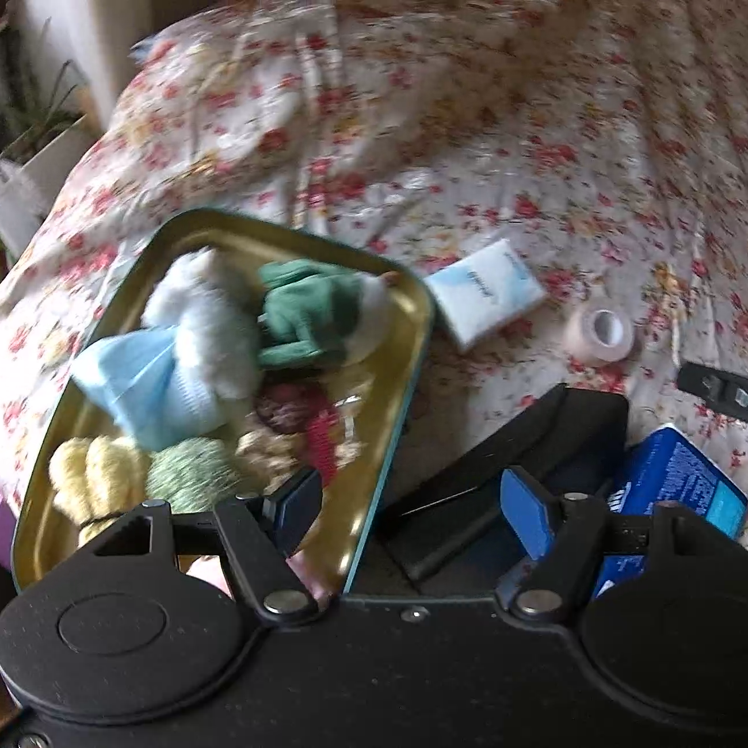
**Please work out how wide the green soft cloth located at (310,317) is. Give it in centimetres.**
around 5.2 centimetres

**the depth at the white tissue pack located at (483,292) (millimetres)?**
around 270 millimetres

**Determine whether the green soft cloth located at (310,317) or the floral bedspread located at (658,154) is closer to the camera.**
the green soft cloth

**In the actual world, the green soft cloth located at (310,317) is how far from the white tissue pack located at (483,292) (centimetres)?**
around 11.7 centimetres

